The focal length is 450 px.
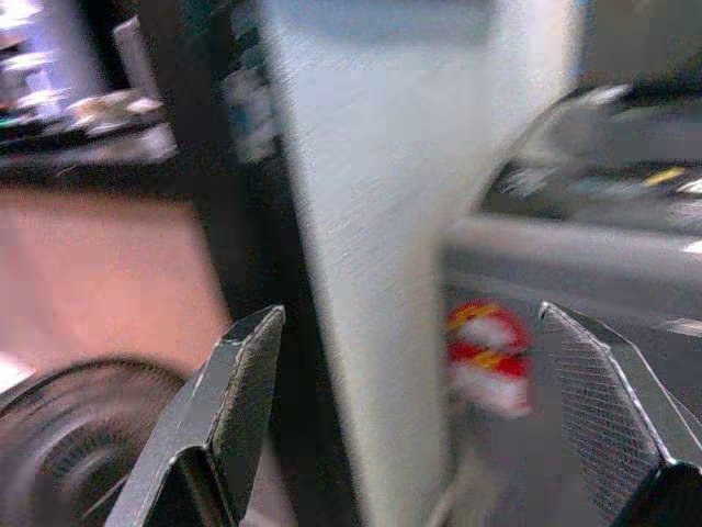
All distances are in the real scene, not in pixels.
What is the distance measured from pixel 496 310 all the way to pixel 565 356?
0.35m

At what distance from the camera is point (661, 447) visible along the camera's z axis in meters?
0.07

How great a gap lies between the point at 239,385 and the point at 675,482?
0.07 meters

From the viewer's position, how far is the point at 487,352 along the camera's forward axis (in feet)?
1.54

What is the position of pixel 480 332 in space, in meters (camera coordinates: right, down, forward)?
(0.129, 0.075, 0.466)

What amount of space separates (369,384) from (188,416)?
0.47 metres

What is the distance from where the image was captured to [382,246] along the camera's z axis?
0.48 meters

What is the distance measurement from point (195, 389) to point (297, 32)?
32.9 cm

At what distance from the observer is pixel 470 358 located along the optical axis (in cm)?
49.1

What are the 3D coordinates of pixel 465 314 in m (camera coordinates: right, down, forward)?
(0.115, 0.058, 0.473)

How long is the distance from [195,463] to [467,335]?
0.44 metres

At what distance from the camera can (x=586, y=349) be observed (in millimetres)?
72

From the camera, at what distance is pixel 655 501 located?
0.228 feet

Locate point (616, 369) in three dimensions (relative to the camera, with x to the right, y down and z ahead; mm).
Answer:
(41, 17, 70)

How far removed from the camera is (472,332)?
1.555 ft

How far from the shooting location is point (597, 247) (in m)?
0.36

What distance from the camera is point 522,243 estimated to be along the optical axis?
1.328 feet
